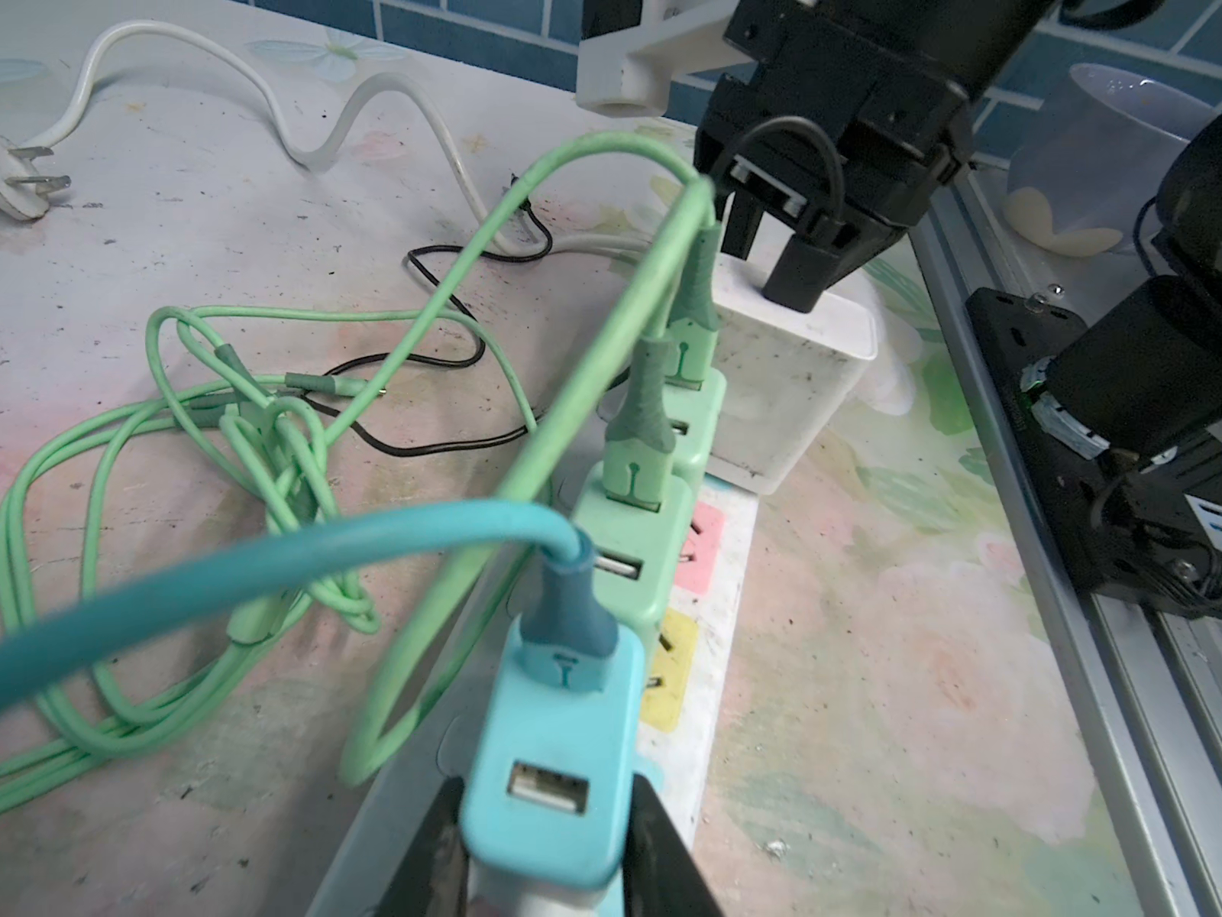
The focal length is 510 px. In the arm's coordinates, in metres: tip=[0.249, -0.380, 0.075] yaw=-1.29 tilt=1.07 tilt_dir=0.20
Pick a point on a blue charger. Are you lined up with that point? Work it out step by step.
Blue charger: pixel (546, 763)
Spot straight below the gripper: (536, 800)
Gap right in the image ≈ -0.001 m
Gap up in the image ≈ 0.002 m
Image right, in the arm's axes = (cos(yaw), sin(yaw)) = (cos(-1.29), sin(-1.29)) = (0.277, -0.961)
Image up, in the arm's axes = (-sin(yaw), cos(yaw)) = (0.961, 0.277)
Move = gap right · image right + gap up · image up = -0.001 · (0.277, -0.961) + 0.002 · (0.961, 0.277) = (0.002, 0.002) m
Target = tip + move = (0.249, -0.380) + (0.002, 0.002) = (0.251, -0.378) m
Distance to move = √(0.002² + 0.002²) = 0.003 m
Lined up (within 0.02 m)? 0.003 < 0.02, so yes
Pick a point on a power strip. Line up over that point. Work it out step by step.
Power strip: pixel (712, 627)
Spot straight below the gripper: (536, 800)
Gap right in the image ≈ 0.059 m
Gap up in the image ≈ 0.046 m
Image right, in the arm's axes = (cos(yaw), sin(yaw)) = (cos(-1.29), sin(-1.29)) = (0.277, -0.961)
Image up, in the arm's axes = (-sin(yaw), cos(yaw)) = (0.961, 0.277)
Move = gap right · image right + gap up · image up = 0.059 · (0.277, -0.961) + 0.046 · (0.961, 0.277) = (0.061, -0.044) m
Target = tip + move = (0.249, -0.380) + (0.061, -0.044) = (0.310, -0.424) m
Distance to move = √(0.061² + (-0.044)²) = 0.075 m
Lined up before the move (within 0.02 m)? 0.075 ≥ 0.02, so no
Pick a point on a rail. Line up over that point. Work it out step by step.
Rail: pixel (1128, 715)
Spot straight below the gripper: (536, 800)
Gap right in the image ≈ 0.236 m
Gap up in the image ≈ 0.034 m
Image right, in the arm's axes = (cos(yaw), sin(yaw)) = (cos(-1.29), sin(-1.29)) = (0.277, -0.961)
Image up, in the arm's axes = (-sin(yaw), cos(yaw)) = (0.961, 0.277)
Move = gap right · image right + gap up · image up = 0.236 · (0.277, -0.961) + 0.034 · (0.961, 0.277) = (0.098, -0.217) m
Target = tip + move = (0.249, -0.380) + (0.098, -0.217) = (0.347, -0.597) m
Distance to move = √(0.098² + (-0.217)²) = 0.238 m
Lined up before the move (within 0.02 m)? 0.238 ≥ 0.02, so no
